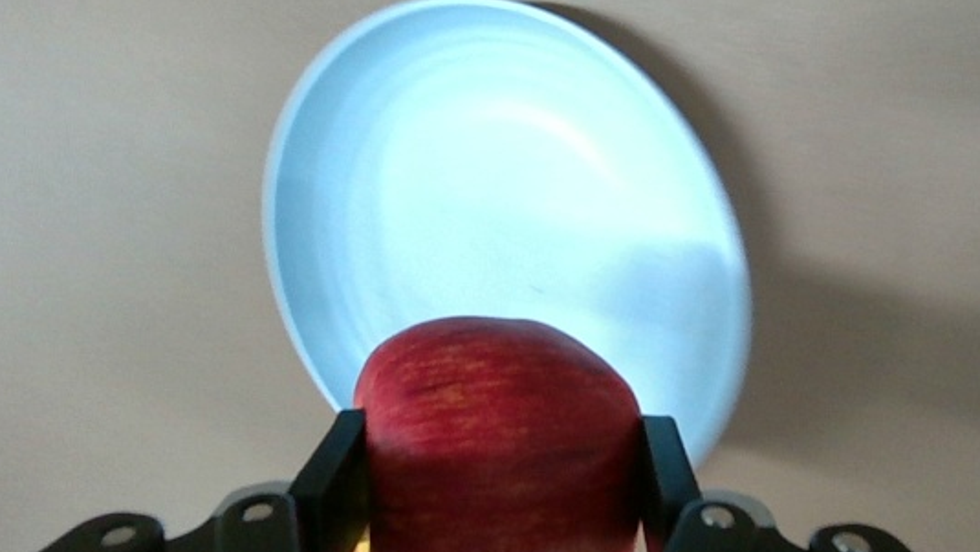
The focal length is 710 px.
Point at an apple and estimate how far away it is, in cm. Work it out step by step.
Position in the image: (502, 428)
Opposite edges: (369, 476), (634, 482)
Apparent span = √((634 − 369)² + (482 − 476)²) = 265 px
Physical span ≈ 5.2 cm
Depth = focal length × physical span ÷ apparent span = 710 × 5.2 ÷ 265 = 13.9 cm
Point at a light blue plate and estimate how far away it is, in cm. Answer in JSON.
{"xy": [475, 160], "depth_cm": 27.3}
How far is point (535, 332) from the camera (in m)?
0.153
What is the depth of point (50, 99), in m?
0.390
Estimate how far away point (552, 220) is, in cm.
26.5
